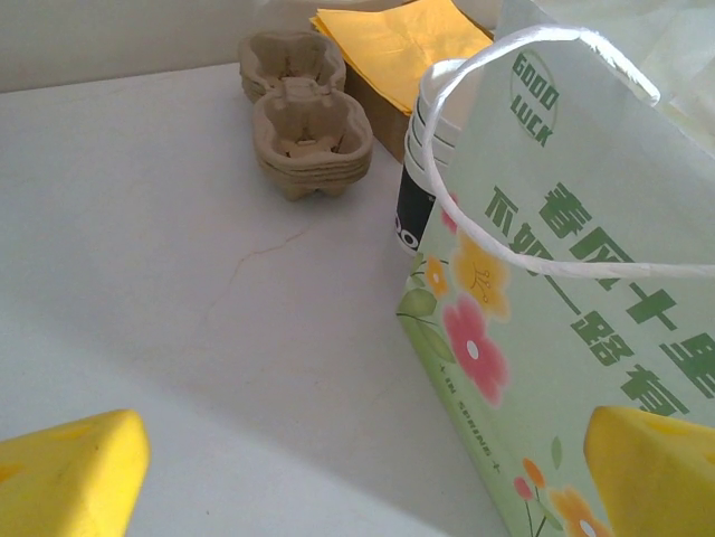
If you stretched a string from pixel [189, 347] straight to pixel [156, 366], how long would it be (cm)? Number only.
2.6
Find the distance between pixel [189, 103] and pixel [524, 317]. I need it in cm. Number only.
44.7
How far from the camera would you say pixel [536, 74] is (cm)? Number only.
16.4
pixel [64, 56] or pixel [189, 347] nearer to camera
pixel [189, 347]
Compare the depth of pixel [524, 317] and pixel [520, 460]. Which is farther?
pixel [520, 460]
whats closer to the camera pixel [189, 103] or pixel [156, 366]
pixel [156, 366]
Calculate the distance from pixel [536, 74] to pixel [520, 460]. I need it in cm. Number only.
20.9
